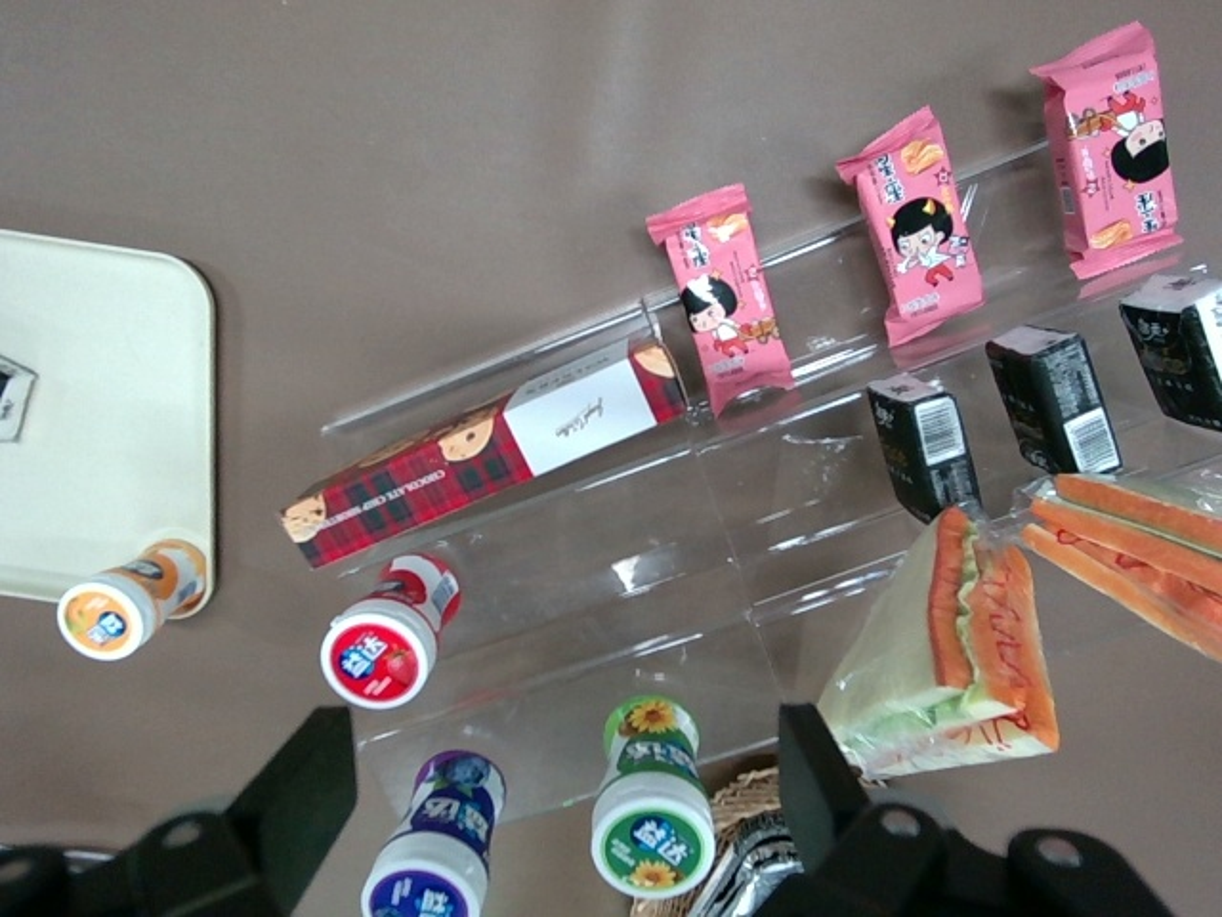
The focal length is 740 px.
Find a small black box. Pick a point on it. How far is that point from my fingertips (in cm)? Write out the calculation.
Where the fingertips would meet: at (573, 712), depth ≈ 15.5 cm
Small black box: at (919, 421), depth ≈ 35.4 cm
Ahead = object depth - fingertip depth = 35.4 - 15.5 = 19.9 cm
Right of the fingertips ≈ 15.4 cm
Down from the fingertips ≈ -7.2 cm
Distance = sqrt(ahead^2 + right^2 + down^2) = sqrt(19.9^2 + 15.4^2 + (-7.2)^2) = 26.2 cm
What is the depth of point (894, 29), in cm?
44.1
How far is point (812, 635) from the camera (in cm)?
54.5
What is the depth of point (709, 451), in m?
0.502
